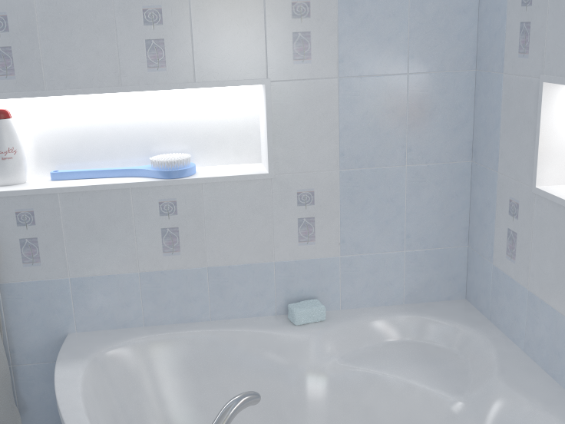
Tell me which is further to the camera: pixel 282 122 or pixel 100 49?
pixel 282 122

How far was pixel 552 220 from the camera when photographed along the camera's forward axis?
6.75 ft

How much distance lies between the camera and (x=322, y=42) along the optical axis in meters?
2.38

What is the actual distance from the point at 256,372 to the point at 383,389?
0.46 m

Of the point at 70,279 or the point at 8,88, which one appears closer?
the point at 8,88

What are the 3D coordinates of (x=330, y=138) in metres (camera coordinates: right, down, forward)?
(0.17, -0.26, 2.48)

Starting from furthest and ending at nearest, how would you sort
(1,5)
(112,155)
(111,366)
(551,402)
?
(112,155)
(111,366)
(1,5)
(551,402)

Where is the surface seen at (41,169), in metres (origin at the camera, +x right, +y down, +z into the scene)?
(-0.91, -0.16, 2.53)

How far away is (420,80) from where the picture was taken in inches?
97.3

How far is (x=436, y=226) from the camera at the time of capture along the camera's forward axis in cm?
263

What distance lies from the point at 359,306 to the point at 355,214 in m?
0.37

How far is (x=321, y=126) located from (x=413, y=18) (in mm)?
489

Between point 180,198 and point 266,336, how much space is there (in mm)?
594

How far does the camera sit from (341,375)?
2407 mm

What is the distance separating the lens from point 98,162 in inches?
101

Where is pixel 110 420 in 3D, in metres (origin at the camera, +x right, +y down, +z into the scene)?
(-0.59, 0.71, 2.28)

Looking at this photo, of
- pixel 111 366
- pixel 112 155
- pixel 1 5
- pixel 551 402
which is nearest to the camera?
pixel 551 402

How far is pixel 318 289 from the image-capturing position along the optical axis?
8.60ft

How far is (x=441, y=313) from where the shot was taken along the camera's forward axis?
8.55 feet

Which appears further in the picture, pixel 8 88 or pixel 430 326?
pixel 430 326

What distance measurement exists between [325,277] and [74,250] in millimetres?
942

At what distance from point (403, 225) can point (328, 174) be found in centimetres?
36

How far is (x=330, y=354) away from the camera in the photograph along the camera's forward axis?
2.45 metres
